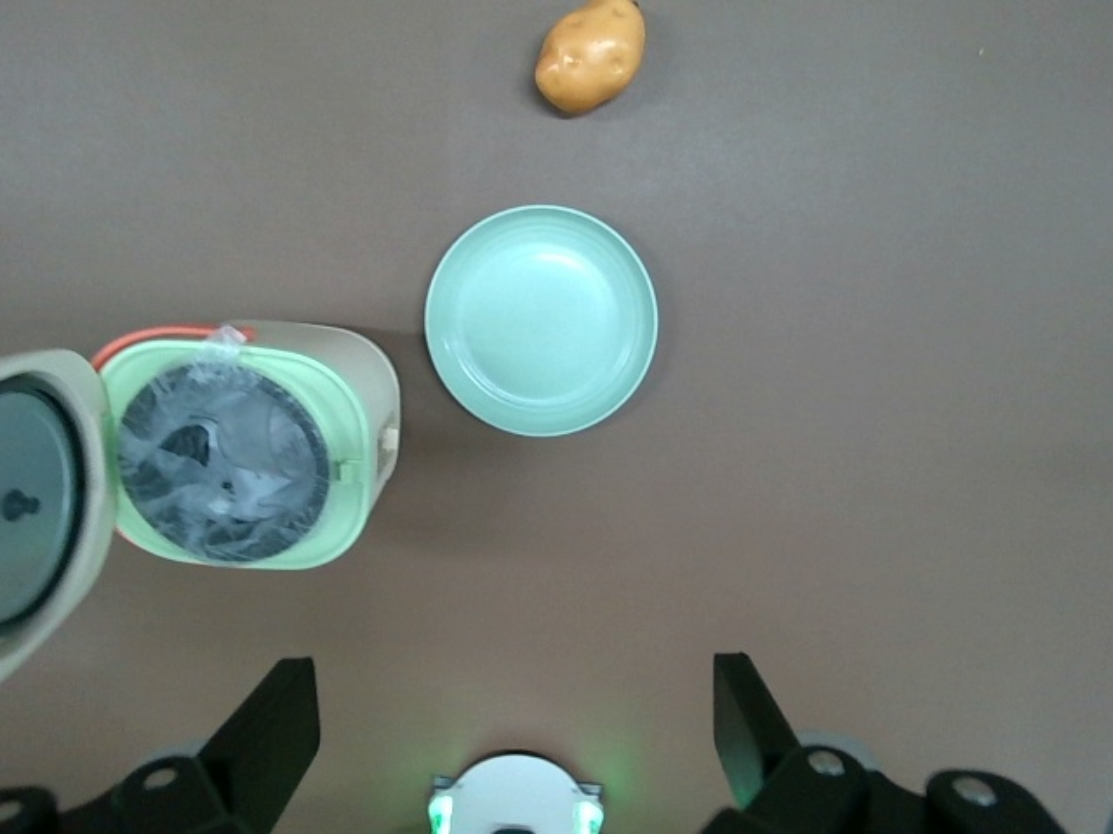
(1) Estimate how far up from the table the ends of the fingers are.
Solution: approximately 0.465 m
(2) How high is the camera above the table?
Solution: approximately 0.600 m
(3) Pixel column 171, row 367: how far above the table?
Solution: approximately 0.173 m
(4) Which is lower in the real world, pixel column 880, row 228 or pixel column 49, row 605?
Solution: pixel column 880, row 228
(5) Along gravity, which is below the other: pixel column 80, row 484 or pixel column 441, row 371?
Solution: pixel column 441, row 371
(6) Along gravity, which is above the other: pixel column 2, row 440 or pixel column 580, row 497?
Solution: pixel column 2, row 440
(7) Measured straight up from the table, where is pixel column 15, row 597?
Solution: approximately 0.256 m
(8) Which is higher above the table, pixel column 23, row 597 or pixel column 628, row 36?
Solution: pixel column 23, row 597
